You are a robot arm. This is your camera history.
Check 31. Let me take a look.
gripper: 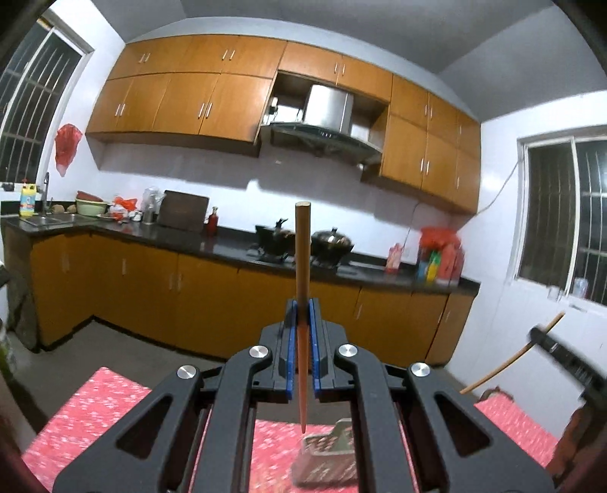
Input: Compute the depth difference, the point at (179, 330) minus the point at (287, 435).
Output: 95 cm
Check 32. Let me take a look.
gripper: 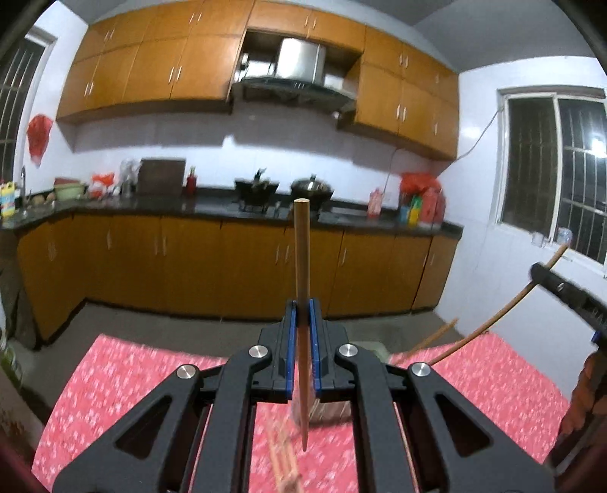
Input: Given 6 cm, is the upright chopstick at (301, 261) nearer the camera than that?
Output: No
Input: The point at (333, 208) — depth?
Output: 200 cm
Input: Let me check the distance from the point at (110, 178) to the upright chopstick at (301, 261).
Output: 218 cm
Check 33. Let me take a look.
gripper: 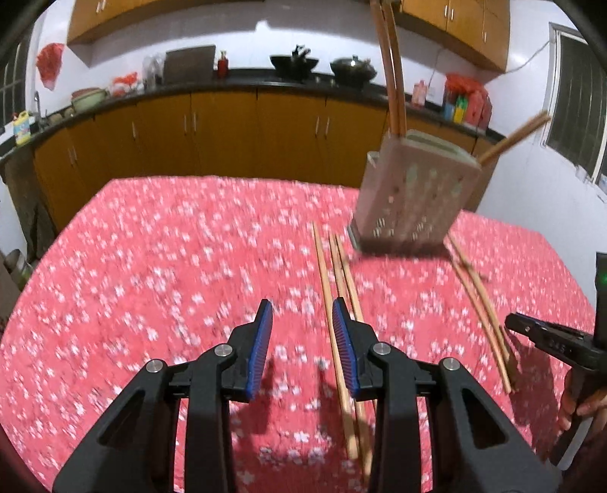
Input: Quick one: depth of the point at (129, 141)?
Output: 107 cm
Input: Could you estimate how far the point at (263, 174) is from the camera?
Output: 139 cm
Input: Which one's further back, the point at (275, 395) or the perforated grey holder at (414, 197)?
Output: The perforated grey holder at (414, 197)
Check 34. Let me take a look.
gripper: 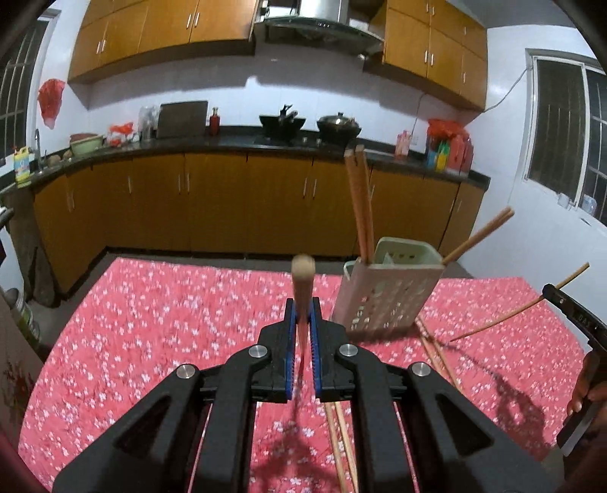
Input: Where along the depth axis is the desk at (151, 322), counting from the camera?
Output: 29 cm
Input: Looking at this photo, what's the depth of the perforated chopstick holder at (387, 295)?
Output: 28 cm
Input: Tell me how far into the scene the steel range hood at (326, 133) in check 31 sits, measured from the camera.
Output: 140 cm
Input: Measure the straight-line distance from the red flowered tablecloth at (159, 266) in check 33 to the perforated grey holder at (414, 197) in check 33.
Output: 28 cm
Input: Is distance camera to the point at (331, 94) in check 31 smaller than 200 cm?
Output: Yes
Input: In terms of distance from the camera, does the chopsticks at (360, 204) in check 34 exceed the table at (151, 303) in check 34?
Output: No
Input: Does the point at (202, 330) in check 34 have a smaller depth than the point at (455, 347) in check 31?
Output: Yes
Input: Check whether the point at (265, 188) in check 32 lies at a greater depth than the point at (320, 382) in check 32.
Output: Yes
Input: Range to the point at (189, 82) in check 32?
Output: 114 cm
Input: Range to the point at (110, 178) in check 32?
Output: 143 cm
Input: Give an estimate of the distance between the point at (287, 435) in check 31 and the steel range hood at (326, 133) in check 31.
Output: 154 cm
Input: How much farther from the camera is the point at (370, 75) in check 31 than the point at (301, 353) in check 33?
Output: 129 cm
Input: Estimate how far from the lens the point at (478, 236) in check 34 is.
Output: 23 cm
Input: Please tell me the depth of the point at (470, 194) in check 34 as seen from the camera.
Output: 155 cm
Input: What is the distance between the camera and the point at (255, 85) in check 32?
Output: 123 cm
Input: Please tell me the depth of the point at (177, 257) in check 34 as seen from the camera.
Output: 147 cm
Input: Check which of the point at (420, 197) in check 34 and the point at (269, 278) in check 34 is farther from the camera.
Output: The point at (420, 197) in check 34
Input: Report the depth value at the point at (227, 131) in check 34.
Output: 161 cm
